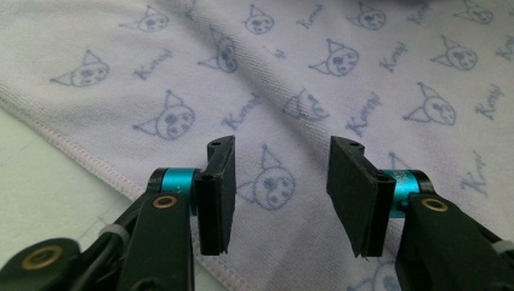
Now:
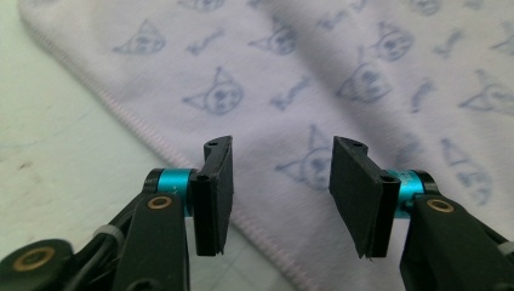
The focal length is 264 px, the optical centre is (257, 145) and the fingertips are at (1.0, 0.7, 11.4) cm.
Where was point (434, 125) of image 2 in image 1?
[382, 139]
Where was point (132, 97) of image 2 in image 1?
[77, 127]
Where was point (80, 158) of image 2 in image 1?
[21, 192]
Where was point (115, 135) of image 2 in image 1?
[60, 166]
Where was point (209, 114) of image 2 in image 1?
[160, 140]
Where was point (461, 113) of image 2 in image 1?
[405, 125]
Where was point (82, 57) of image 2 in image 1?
[13, 91]
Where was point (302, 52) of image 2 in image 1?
[250, 68]
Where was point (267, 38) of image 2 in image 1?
[215, 56]
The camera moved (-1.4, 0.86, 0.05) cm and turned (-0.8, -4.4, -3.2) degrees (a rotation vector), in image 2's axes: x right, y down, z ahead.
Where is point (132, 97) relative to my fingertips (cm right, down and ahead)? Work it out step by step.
Same point in image 1: (77, 127)
Lens distortion: small
Without the rotation = (77, 127) rotated by (0.8, 4.4, 3.2) degrees = (106, 115)
Parallax in x = 106 − 132 = -26 px
Pixels from centre = 106 − 257 = -151 px
Depth = (focal length × move right − pixels from centre × move ahead) / parallax = (264 × (-1.4) − (-151) × 0.05) / (-26) = (-369.6 − (-7.55)) / (-26) = -362.05 / (-26) = 13.9 cm
Right of the camera = (x − centre x) × depth / focal length = (132 − 257) × 13.9 / 264 = -6.6 cm
Down from the camera = (y − centre y) × depth / focal length = (97 − 145) × 13.9 / 264 = -2.5 cm
Offset = (right, down, depth) − fingertips = (-6.6, -2.5, 13.9) − (1.0, 0.7, 11.4) = (-7.6, -3.2, 2.5) cm
Between the fingers? no
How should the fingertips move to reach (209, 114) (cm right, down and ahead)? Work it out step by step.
Same point in image 1: (160, 140)
Lens distortion: small
Without the rotation = (160, 140) rotated by (0.8, 4.4, 3.2) degrees = (183, 132)
Parallax in x = 183 − 209 = -26 px
Pixels from centre = 183 − 257 = -74 px
Depth = (focal length × move right − pixels from centre × move ahead) / parallax = (264 × (-1.4) − (-74) × 0.05) / (-26) = (-369.6 − (-3.7)) / (-26) = -365.9 / (-26) = 14.1 cm
Right of the camera = (x − centre x) × depth / focal length = (209 − 257) × 14.1 / 264 = -2.6 cm
Down from the camera = (y − centre y) × depth / focal length = (114 − 145) × 14.1 / 264 = -1.7 cm
Offset = (right, down, depth) − fingertips = (-2.6, -1.7, 14.1) − (1.0, 0.7, 11.4) = (-3.6, -2.4, 2.7) cm
Between the fingers? no
